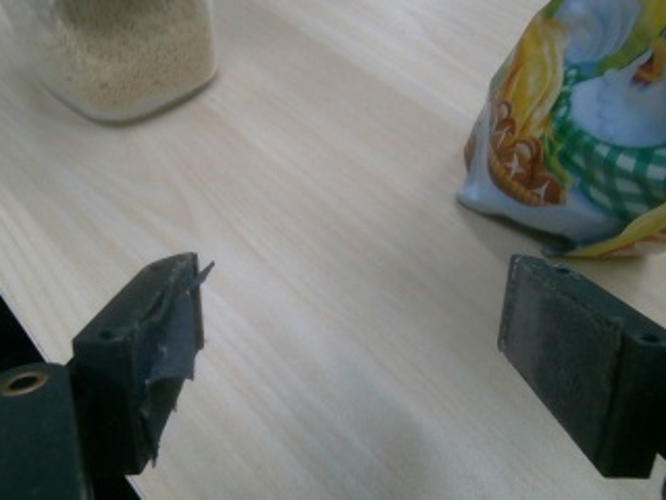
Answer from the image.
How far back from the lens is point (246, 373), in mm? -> approx. 137 millimetres
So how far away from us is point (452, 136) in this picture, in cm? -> approx. 21.1 centimetres
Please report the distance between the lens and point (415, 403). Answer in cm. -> approx. 13.8 centimetres
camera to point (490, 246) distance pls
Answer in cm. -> approx. 17.6 centimetres
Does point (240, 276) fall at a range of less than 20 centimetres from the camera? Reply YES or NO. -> YES
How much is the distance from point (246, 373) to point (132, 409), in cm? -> approx. 7.8 centimetres
